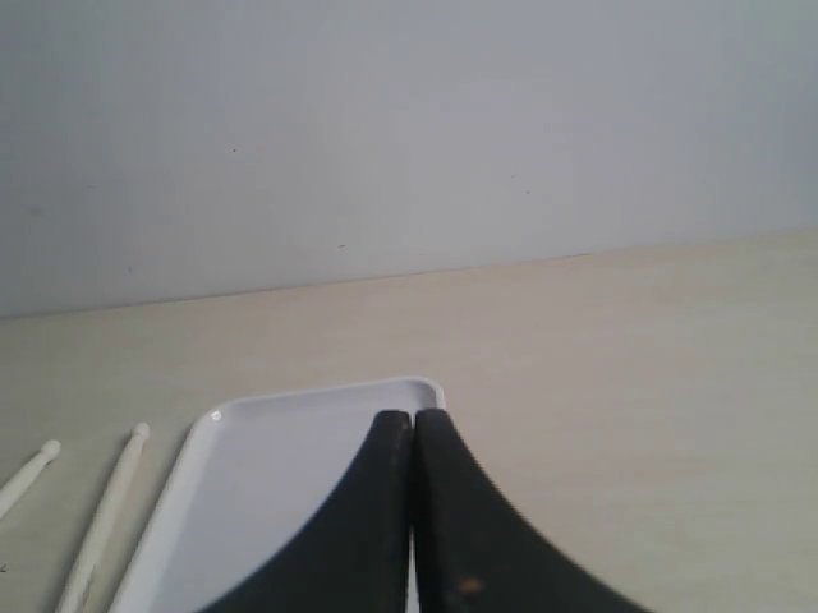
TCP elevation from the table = 20.5 cm.
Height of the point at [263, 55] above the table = 24.8 cm.
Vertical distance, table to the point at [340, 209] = 8.7 cm.
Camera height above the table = 28.5 cm.
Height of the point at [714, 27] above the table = 21.8 cm.
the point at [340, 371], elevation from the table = 0.0 cm.
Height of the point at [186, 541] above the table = 0.0 cm.
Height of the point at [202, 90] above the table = 22.4 cm.
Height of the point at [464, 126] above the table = 15.8 cm.
